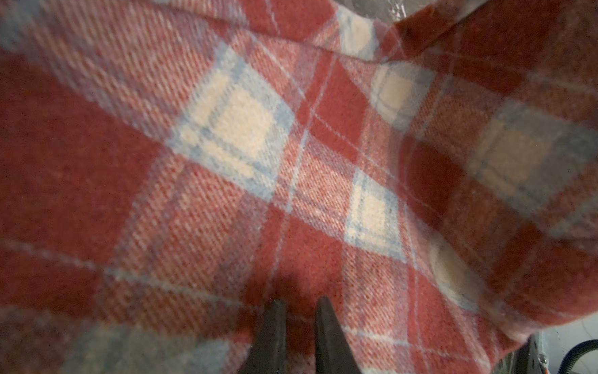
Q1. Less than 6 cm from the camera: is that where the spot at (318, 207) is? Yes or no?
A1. no

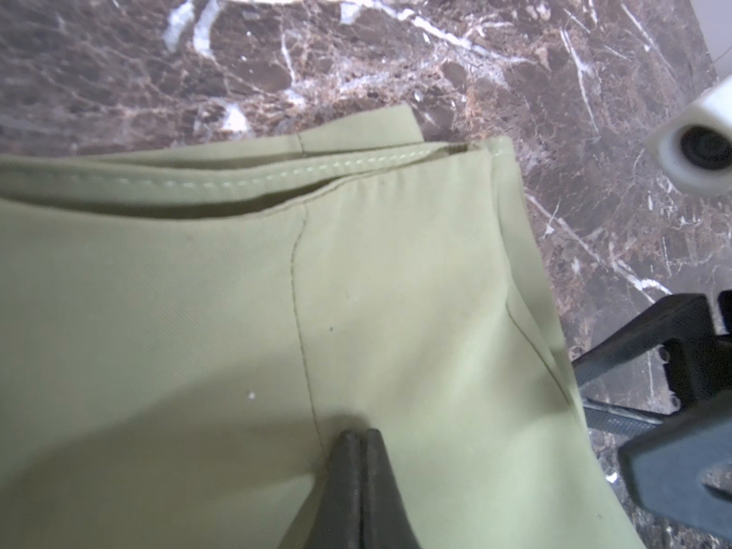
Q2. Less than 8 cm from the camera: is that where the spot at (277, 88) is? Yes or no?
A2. no

